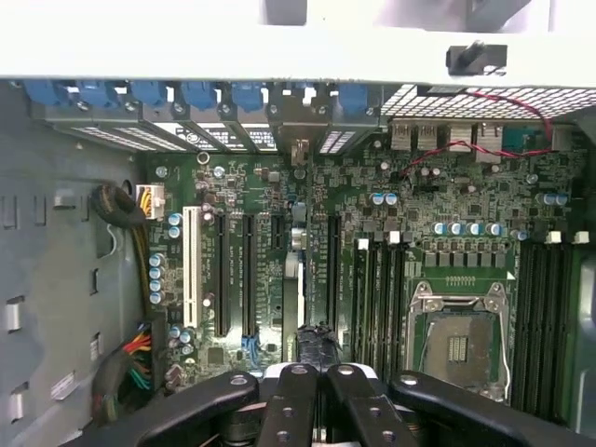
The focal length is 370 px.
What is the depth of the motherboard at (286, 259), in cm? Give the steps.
True size ≈ 27.3 cm
Edges: (152, 256), (523, 265)
Apparent size = √((523 − 152)² + (265 − 256)²) = 371 px
Depth = focal length × true size ÷ apparent size = 370 × 27.3 ÷ 371 = 27.2 cm
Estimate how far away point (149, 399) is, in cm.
23.7
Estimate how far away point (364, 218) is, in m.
0.268
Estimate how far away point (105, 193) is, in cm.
20.6
